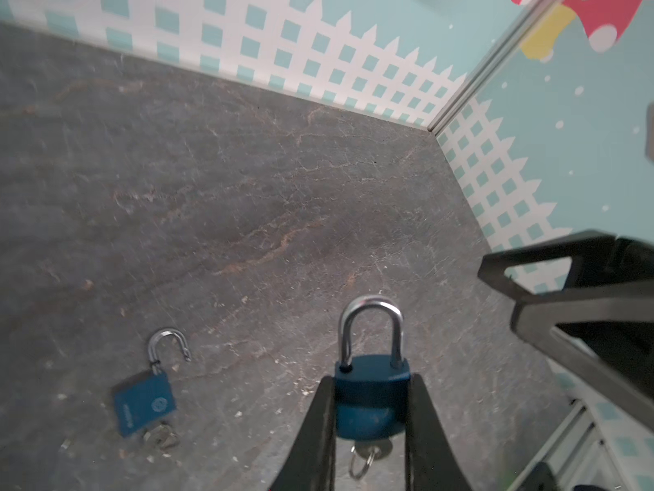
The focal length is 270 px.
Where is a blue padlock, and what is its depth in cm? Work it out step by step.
Location: (371, 381)
Endpoints: (335, 368), (409, 367)
Size in pixels = √((409 − 335)² + (368 − 367)²) = 74 px
True size ≈ 2.5 cm
Distance = focal length × true size ÷ size in pixels = 270 × 2.5 ÷ 74 = 9.1 cm
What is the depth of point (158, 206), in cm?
33.0
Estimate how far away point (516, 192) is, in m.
0.671
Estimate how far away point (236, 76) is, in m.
0.525
